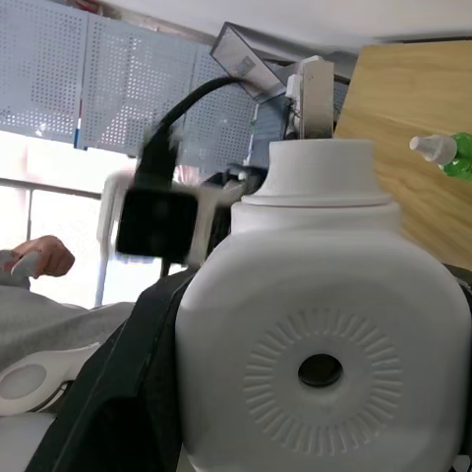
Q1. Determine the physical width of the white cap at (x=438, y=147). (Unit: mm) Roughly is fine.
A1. Roughly 24 millimetres.

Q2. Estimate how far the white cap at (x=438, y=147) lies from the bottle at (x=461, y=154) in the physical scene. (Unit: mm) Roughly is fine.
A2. Roughly 26 millimetres.

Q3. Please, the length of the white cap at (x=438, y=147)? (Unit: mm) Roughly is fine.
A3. Roughly 41 millimetres.

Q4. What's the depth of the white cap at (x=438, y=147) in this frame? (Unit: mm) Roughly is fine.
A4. Roughly 363 millimetres.

